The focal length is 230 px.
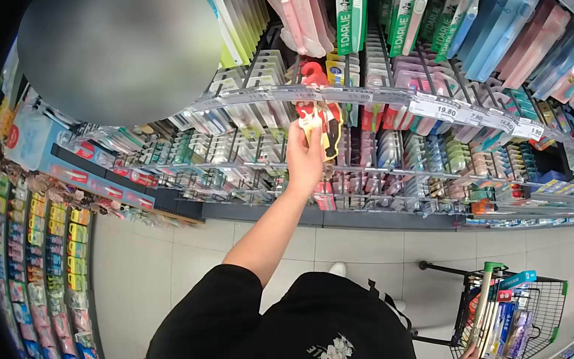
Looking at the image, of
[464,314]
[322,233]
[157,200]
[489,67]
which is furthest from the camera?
[322,233]

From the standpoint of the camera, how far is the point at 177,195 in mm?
1339

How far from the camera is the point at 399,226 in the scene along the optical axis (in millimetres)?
1329

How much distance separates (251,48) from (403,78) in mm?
279

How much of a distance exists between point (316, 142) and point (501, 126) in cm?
35.5

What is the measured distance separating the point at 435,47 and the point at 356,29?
148mm

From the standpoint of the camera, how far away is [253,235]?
410 mm

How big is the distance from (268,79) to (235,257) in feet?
1.095

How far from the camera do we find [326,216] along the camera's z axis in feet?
4.580

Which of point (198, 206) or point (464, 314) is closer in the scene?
point (464, 314)

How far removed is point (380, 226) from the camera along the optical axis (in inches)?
53.85

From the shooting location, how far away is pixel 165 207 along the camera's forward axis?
1298 mm

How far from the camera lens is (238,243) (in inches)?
16.32

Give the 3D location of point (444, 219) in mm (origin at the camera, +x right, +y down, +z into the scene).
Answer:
(1018, 261, 1208)

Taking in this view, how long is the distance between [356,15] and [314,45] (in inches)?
3.57

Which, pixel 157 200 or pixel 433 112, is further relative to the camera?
pixel 157 200

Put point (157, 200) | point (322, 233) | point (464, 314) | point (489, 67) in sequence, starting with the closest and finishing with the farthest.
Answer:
point (489, 67)
point (464, 314)
point (157, 200)
point (322, 233)

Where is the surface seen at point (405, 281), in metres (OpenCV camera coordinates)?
(0.772, 0.692, 1.259)

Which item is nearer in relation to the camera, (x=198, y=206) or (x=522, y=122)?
(x=522, y=122)

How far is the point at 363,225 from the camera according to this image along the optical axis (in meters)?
1.396

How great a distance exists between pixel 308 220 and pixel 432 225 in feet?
2.756

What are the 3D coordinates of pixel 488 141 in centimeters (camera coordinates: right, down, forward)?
(50.7, -10.9, 40.3)

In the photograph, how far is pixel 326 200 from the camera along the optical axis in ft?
3.276
